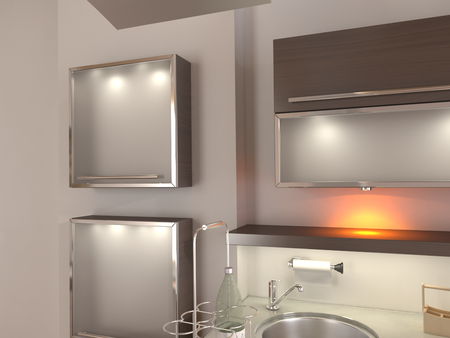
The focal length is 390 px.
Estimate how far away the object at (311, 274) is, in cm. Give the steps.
Edge pixels: (292, 268), (330, 271)
Actual size ≈ 17.2 cm
Apparent size = √((330 − 292)² + (271 − 268)²) = 38 px
Distance = focal length × actual size / apparent size = 390 × 17.2 / 38 = 176.5 cm
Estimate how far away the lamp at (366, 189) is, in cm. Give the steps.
Edge pixels: (358, 188), (372, 188)
Actual size ≈ 5.6 cm
Apparent size = 372 − 358 = 14 px
Distance = focal length × actual size / apparent size = 390 × 5.6 / 14 = 156.0 cm
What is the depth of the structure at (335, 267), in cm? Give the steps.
Edge pixels: (288, 261), (343, 268)
Actual size ≈ 24.9 cm
Apparent size = √((343 − 288)² + (268 − 261)²) = 55 px
Distance = focal length × actual size / apparent size = 390 × 24.9 / 55 = 176.6 cm
